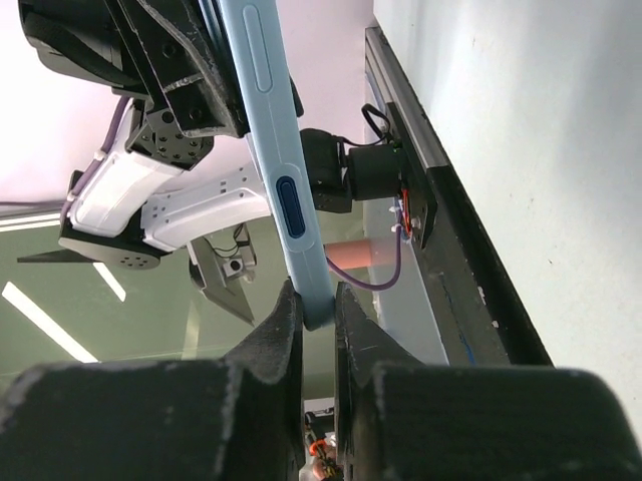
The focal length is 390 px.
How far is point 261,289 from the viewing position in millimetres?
1154

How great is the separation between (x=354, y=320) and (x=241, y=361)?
0.115ft

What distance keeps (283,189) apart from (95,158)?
1.156 ft

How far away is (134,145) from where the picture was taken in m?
0.34

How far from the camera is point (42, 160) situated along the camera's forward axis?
75.9cm

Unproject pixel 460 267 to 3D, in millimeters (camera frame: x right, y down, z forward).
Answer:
(112, 20, 324)

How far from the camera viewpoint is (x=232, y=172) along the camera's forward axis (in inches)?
18.03

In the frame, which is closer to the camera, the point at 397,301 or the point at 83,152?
the point at 397,301

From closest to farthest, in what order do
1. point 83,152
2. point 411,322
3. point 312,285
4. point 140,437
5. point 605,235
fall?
point 140,437 < point 312,285 < point 605,235 < point 411,322 < point 83,152

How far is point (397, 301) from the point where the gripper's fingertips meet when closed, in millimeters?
509

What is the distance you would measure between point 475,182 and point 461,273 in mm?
79

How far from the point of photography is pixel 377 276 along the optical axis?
0.84 metres

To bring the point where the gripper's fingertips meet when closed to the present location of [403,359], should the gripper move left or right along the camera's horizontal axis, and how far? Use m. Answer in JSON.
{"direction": "right", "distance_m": 0.017}

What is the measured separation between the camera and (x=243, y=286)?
113.7cm

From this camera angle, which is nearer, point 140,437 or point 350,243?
point 140,437

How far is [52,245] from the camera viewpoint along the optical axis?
89.2cm

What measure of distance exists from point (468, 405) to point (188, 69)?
0.20m

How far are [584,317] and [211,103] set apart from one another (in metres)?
0.20

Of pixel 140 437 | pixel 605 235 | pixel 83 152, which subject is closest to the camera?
pixel 140 437

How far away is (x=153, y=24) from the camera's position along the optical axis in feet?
0.58

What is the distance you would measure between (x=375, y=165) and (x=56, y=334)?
4.507 ft

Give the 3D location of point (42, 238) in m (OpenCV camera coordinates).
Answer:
(-0.642, -0.009, 0.880)

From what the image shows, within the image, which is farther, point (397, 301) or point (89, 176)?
point (397, 301)

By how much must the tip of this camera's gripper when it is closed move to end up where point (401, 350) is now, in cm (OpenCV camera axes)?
(1.7, 0.6, -6.6)

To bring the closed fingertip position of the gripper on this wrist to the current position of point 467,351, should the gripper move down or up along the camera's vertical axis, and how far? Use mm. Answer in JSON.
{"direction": "down", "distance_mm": 74}

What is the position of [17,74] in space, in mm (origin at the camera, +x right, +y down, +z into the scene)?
(-499, -274, 630)

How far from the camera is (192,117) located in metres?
0.19
